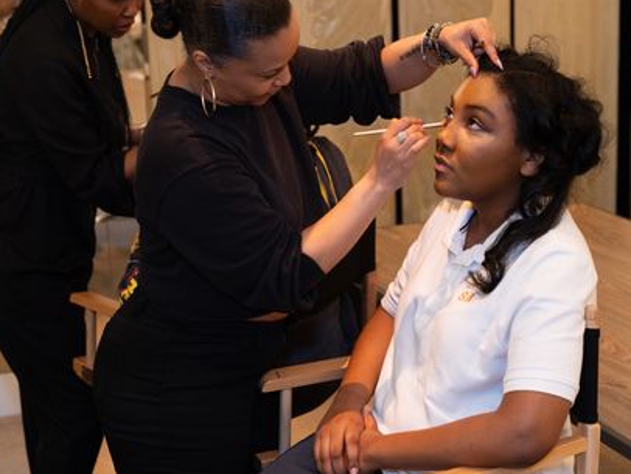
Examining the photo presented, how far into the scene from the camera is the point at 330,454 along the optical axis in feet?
6.36

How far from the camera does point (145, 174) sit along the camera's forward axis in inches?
76.0

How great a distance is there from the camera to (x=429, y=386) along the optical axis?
6.26ft

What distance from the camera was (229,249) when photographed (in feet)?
6.14

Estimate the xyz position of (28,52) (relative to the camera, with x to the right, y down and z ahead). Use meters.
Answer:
(-0.53, -0.34, 2.38)

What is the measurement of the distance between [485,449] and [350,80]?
32.4 inches

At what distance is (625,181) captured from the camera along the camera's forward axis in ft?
14.6

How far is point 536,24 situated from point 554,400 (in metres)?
2.56

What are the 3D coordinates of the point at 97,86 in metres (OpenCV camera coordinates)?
(-0.41, -0.28, 2.42)

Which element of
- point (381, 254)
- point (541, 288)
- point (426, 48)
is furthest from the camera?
point (381, 254)

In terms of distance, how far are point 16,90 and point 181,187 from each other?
25.4 inches

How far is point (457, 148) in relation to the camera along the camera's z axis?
192cm

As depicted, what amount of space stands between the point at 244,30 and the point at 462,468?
703 millimetres

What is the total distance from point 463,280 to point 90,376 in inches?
34.7

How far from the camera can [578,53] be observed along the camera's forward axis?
4.20m

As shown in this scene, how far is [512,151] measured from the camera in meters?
1.90

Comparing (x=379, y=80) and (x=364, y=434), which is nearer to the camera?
(x=364, y=434)

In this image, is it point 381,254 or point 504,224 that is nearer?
point 504,224

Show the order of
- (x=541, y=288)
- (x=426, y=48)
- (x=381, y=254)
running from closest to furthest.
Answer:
(x=541, y=288), (x=426, y=48), (x=381, y=254)

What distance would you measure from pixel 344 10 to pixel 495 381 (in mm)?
2195

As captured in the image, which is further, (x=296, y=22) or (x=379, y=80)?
(x=379, y=80)

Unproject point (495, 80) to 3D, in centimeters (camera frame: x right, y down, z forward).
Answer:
(27, -24, 191)

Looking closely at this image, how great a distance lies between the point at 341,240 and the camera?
6.29 ft
